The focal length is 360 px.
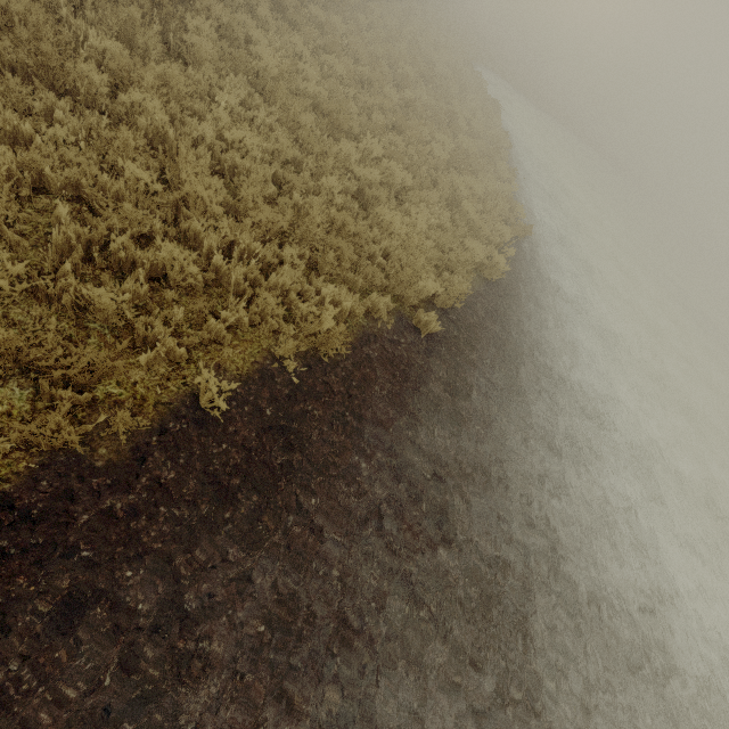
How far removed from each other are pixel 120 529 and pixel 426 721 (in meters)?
3.53

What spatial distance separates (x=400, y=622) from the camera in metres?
4.00

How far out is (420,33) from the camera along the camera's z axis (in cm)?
1845

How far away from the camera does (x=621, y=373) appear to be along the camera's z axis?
1226 centimetres

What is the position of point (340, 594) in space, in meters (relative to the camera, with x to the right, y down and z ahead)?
(-0.25, 2.38, 3.79)

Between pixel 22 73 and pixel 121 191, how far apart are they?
6.77ft

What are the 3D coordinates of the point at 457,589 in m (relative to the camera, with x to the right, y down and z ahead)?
(1.17, 2.84, 4.60)

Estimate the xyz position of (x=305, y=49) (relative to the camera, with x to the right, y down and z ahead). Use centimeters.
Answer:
(-148, -797, 923)

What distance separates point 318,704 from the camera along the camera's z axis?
128 inches

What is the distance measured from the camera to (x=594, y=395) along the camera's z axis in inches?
393

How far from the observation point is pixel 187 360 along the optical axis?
4.05 meters

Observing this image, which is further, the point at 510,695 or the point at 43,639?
the point at 510,695

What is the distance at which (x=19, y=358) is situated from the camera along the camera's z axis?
3.04m

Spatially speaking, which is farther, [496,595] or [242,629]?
[496,595]

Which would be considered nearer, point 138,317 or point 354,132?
point 138,317

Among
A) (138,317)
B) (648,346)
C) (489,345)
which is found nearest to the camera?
(138,317)

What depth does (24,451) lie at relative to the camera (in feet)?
9.66

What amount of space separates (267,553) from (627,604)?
21.8 ft

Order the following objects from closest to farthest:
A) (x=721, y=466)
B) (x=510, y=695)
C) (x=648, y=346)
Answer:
(x=510, y=695) < (x=721, y=466) < (x=648, y=346)

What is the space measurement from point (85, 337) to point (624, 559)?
30.8ft

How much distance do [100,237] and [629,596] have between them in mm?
9728
